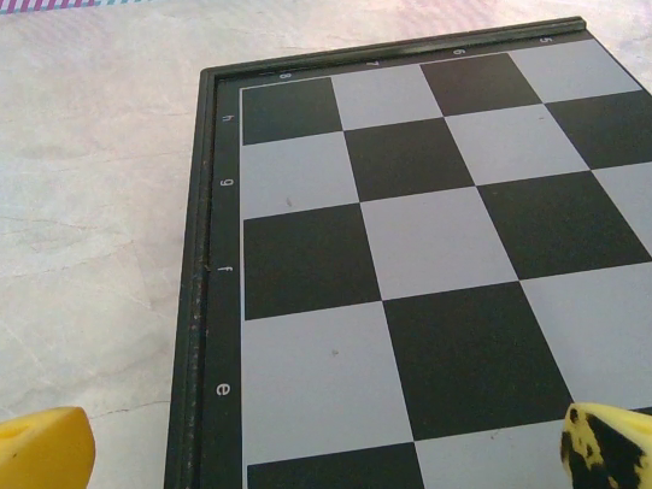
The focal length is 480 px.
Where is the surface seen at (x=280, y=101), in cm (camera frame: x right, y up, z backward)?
(-2.0, 6.1, -20.2)

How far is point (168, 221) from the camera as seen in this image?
0.221 metres

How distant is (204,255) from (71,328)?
7.9cm

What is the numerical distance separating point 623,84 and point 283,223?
0.150m

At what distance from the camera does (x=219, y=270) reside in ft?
0.481

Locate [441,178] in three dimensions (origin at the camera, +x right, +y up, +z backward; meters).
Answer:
(0.040, 0.023, -0.166)

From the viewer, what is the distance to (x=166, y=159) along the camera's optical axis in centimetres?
24.9

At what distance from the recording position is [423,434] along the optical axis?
112 mm

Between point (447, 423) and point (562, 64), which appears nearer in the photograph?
point (447, 423)

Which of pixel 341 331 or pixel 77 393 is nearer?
pixel 341 331

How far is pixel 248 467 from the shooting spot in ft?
0.359

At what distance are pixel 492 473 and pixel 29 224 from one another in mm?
227

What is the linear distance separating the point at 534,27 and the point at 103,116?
9.41 inches

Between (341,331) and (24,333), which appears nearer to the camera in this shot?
(341,331)

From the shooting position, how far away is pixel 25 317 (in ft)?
0.630

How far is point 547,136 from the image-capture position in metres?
0.175

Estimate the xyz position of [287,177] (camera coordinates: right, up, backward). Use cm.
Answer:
(-1.4, 2.4, -17.1)

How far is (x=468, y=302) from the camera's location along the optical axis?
0.133 m

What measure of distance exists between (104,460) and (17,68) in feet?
0.980

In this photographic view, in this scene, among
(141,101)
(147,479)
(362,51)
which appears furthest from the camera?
(141,101)

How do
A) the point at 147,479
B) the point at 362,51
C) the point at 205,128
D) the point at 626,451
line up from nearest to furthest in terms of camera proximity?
the point at 626,451
the point at 147,479
the point at 205,128
the point at 362,51

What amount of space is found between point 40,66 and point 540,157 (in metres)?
0.329

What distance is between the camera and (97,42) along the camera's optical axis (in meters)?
0.342
